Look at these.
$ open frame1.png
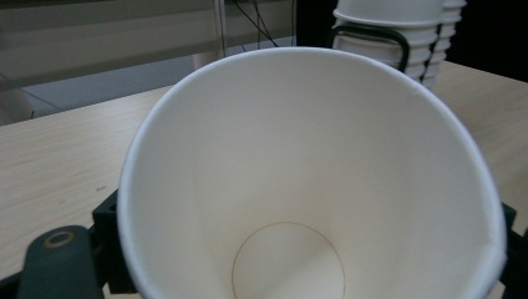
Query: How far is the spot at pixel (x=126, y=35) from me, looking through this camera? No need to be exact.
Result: 1.42 m
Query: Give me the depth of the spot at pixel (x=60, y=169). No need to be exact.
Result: 0.28 m
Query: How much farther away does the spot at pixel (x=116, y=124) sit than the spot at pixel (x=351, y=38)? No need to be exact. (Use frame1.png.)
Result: 0.13 m
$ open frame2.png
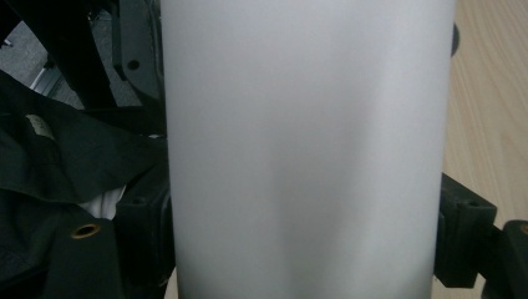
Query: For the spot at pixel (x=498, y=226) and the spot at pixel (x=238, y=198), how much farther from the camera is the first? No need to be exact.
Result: 0.13 m
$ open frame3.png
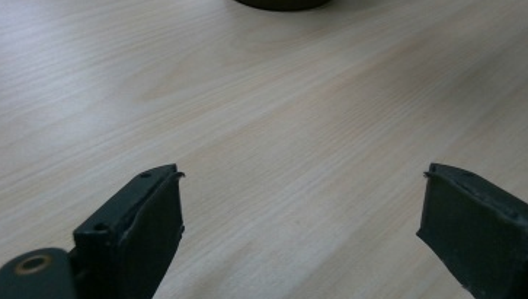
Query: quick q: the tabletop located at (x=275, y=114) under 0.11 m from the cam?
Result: nope
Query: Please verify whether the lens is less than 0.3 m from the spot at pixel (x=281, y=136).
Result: yep
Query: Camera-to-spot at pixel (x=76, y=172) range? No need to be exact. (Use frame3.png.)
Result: 0.15 m
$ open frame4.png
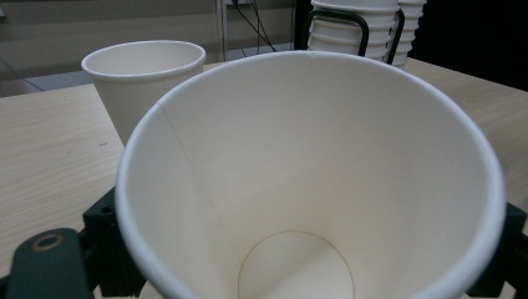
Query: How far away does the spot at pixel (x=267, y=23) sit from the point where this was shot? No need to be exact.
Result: 1.79 m
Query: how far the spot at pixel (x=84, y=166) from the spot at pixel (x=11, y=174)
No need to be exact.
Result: 0.06 m
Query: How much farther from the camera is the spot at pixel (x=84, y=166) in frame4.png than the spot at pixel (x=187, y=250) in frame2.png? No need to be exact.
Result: 0.20 m
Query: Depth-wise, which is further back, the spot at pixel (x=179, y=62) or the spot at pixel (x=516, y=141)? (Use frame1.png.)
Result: the spot at pixel (x=179, y=62)
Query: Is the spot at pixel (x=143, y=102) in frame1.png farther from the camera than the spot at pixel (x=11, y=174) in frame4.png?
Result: yep
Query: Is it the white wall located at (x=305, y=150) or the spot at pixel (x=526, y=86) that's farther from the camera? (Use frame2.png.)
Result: the spot at pixel (x=526, y=86)
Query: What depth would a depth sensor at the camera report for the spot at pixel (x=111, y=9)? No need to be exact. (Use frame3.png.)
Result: 0.26 m
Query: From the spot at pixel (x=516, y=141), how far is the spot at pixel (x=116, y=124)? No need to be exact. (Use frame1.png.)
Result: 0.49 m
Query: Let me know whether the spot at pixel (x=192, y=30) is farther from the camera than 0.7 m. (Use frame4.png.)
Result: yep
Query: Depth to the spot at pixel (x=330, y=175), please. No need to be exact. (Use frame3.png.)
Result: 0.15 m
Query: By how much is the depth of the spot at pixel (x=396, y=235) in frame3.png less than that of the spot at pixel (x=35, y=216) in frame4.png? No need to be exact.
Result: 0.08 m
